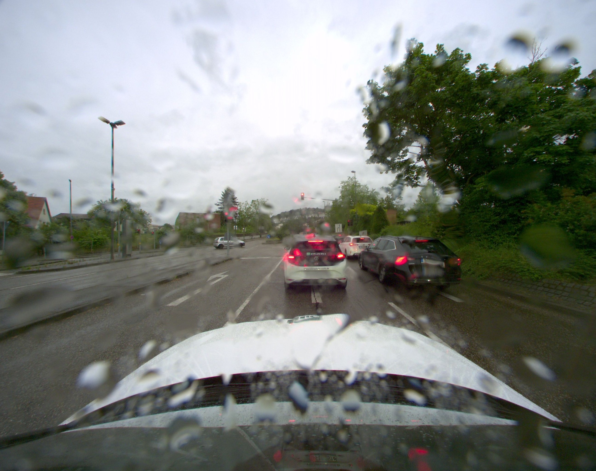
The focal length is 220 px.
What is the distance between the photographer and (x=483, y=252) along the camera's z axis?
24.6 ft

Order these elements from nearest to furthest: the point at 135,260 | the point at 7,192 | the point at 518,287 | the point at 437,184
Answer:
the point at 518,287, the point at 437,184, the point at 135,260, the point at 7,192

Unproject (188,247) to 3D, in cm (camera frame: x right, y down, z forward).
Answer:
(-1920, 222, 3760)

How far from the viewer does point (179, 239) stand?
3965 cm

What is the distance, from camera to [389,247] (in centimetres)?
604

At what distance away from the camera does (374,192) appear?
185ft

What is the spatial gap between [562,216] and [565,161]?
6.80ft

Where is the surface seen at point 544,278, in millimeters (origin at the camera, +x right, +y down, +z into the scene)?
(5932, 1071, 5459)

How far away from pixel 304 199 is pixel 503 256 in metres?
23.8

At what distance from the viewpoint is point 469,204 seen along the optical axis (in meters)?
9.64

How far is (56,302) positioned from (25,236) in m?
39.9

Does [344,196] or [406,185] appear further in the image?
[344,196]

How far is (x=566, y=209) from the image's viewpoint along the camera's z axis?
6.58m

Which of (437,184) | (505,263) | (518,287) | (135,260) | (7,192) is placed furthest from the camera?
(7,192)

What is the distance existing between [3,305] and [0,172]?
3579cm

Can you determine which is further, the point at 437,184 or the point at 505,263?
the point at 437,184

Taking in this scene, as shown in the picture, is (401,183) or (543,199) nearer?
(543,199)

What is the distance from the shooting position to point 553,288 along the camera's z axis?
17.0ft

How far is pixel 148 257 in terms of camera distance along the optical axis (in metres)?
18.2

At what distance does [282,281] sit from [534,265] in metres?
6.73

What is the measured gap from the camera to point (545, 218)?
6.74 metres

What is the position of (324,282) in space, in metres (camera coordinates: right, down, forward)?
(0.57, 1.24, 5.77)

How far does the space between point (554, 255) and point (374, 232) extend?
19.9m
